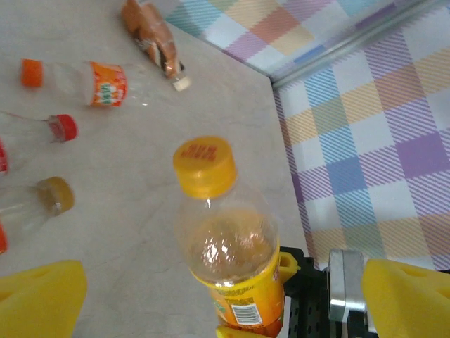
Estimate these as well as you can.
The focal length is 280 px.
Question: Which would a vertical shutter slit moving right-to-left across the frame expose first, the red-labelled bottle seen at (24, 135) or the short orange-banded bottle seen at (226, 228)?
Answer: the short orange-banded bottle

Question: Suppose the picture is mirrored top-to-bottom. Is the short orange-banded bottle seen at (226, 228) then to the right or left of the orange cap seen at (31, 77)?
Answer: right

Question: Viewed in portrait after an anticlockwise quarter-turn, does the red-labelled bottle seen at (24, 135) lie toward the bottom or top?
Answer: bottom

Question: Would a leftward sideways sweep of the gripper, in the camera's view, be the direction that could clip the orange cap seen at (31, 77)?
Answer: yes

